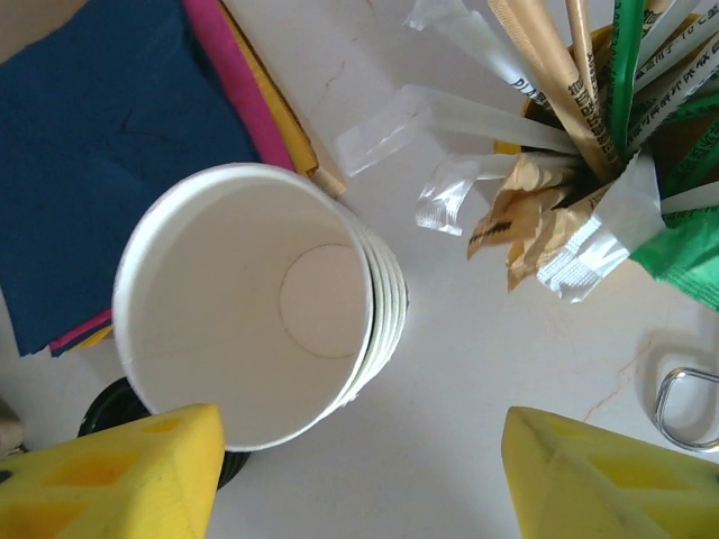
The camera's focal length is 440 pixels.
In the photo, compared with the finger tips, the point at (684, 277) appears higher.
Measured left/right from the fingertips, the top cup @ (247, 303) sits 2 in to the left.
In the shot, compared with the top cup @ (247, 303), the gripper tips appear lower.
